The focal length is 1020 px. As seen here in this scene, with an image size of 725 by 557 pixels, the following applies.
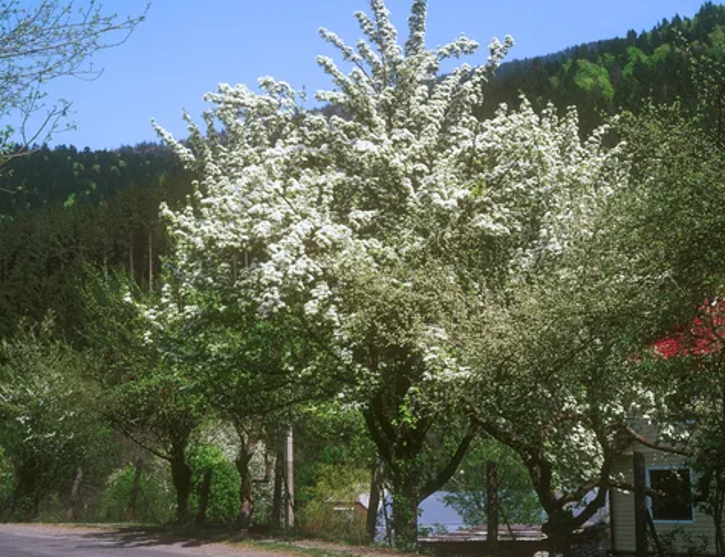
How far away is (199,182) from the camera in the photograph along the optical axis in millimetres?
24894

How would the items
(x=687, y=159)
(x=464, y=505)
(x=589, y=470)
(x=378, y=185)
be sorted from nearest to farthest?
(x=687, y=159) → (x=589, y=470) → (x=378, y=185) → (x=464, y=505)

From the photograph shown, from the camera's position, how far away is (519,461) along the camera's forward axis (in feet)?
87.2

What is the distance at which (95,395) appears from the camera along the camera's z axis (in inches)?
1387

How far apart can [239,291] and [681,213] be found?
36.3 feet

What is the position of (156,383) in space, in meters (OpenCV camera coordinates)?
(-5.76, 2.93, 28.51)

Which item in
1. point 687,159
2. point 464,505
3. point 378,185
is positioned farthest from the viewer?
point 464,505

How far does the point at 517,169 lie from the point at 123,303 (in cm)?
1715

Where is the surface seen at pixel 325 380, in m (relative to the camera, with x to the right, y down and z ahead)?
(-0.82, 2.23, 22.34)

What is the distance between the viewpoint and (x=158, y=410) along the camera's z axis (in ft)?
100

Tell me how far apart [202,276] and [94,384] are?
17.6 meters

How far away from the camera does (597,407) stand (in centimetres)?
1702

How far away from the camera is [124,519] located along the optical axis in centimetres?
3441

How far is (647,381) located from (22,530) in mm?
21664

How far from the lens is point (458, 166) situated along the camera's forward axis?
938 inches

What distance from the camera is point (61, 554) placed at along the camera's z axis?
19.5 metres

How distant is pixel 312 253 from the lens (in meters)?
22.0

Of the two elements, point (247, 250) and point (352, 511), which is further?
point (352, 511)

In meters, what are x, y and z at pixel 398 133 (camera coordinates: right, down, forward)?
(0.84, -3.36, 23.58)

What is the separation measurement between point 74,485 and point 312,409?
18.3 meters

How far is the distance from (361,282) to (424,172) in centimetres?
434

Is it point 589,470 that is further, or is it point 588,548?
point 588,548

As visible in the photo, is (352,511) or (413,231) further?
(352,511)
